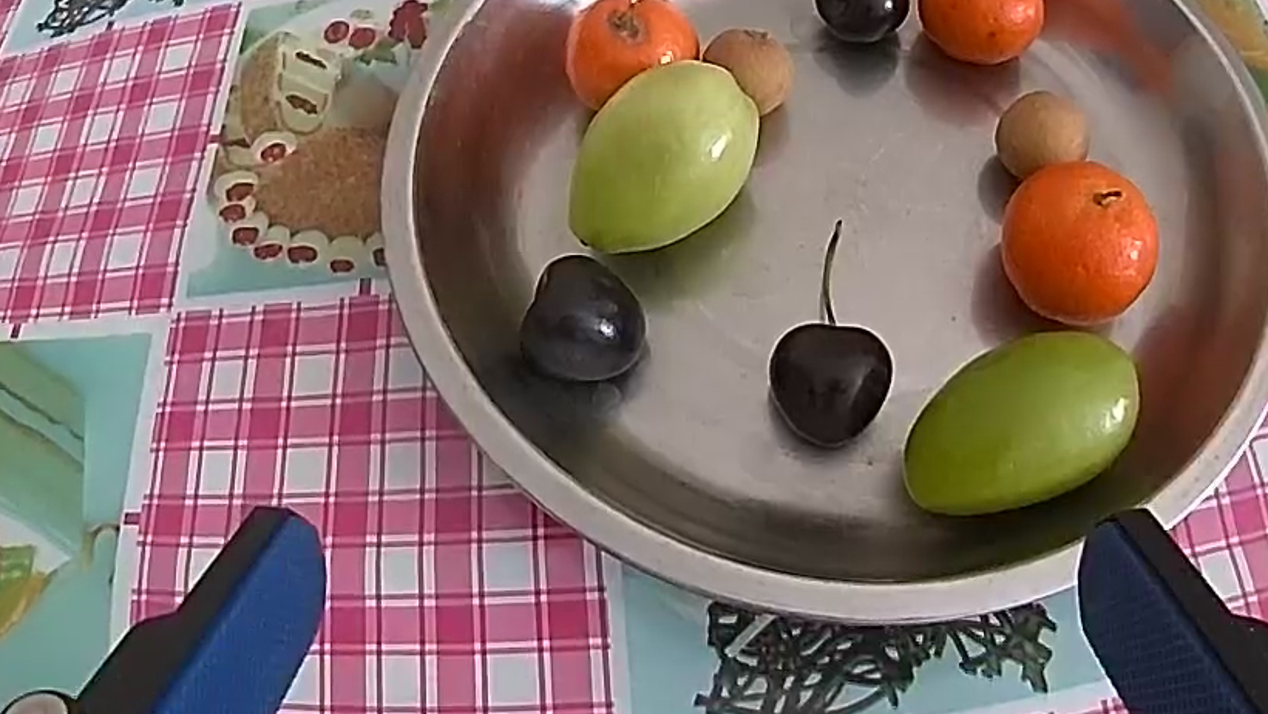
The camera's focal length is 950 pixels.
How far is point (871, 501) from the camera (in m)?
0.205
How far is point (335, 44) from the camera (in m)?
0.285
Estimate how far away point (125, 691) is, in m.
0.065
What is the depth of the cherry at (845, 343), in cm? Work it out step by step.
Physical span ~ 2.2 cm
Edges: (804, 323), (892, 367)
Apparent span = sqrt((892 - 804)**2 + (367 - 323)**2) = 98 px
Distance from the camera = focal length * physical span / apparent span = 950 * 2.2 / 98 = 21.3 cm
